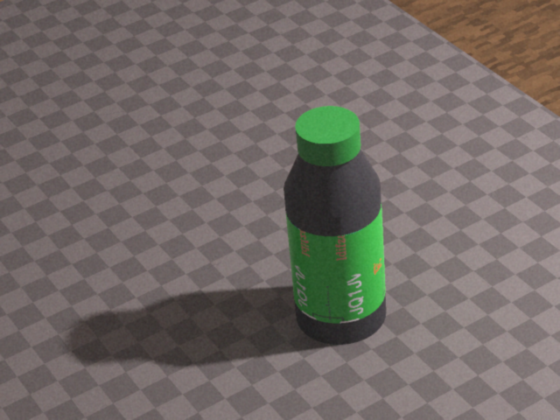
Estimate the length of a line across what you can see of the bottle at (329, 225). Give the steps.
Physical size: about 4.6 cm
Opposite edges: (287, 228), (382, 222)
Apparent size = sqrt((382 - 287)^2 + (228 - 222)^2) = 95 px
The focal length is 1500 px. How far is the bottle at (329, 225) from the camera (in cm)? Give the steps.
Depth = focal length * physical size / apparent size = 1500 * 4.6 / 95 = 72.6 cm
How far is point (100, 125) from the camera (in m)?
0.92
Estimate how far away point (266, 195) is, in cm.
85.6
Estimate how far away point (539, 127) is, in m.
0.89
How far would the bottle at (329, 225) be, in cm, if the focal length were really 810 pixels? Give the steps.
Depth = focal length * physical size / apparent size = 810 * 4.6 / 95 = 39.2 cm
